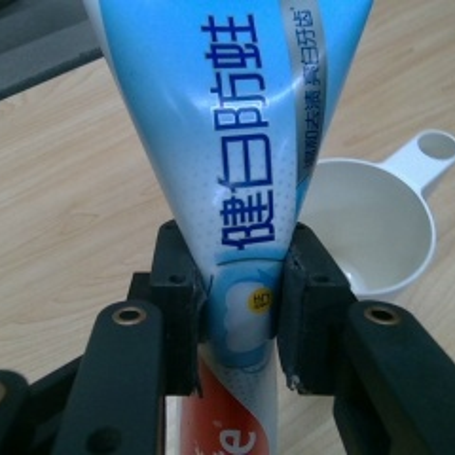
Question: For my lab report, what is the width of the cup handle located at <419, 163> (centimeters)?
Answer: The cup handle located at <419, 163>: about 2 cm.

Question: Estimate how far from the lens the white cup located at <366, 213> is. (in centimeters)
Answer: The white cup located at <366, 213> sits about 23 cm away.

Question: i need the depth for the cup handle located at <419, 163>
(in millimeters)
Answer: About 204 mm.

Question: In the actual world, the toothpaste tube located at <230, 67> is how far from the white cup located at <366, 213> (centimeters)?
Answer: Approximately 18 cm.

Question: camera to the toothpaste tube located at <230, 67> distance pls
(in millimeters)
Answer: Around 77 mm.

